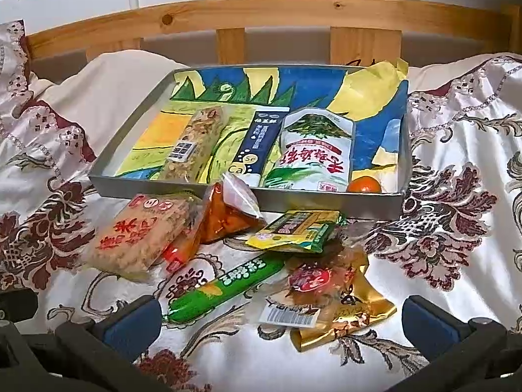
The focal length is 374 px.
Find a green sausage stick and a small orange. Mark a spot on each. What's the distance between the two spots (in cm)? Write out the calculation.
Green sausage stick: pixel (228, 284), depth ~ 27.1 cm
Small orange: pixel (365, 185), depth ~ 33.9 cm
Difference across the image ~ 14.0 cm
Depth difference = 33.9 - 27.1 = 6.8 cm
Distance = sqrt(difference across the image**2 + depth difference**2) = sqrt(14.0**2 + 6.8**2) = 15.6 cm
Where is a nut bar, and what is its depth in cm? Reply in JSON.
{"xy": [193, 144], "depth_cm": 40.4}
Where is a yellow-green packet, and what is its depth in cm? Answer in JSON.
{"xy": [298, 232], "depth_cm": 27.7}
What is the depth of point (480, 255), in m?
0.259
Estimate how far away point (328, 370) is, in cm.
19.5
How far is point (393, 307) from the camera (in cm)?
21.8
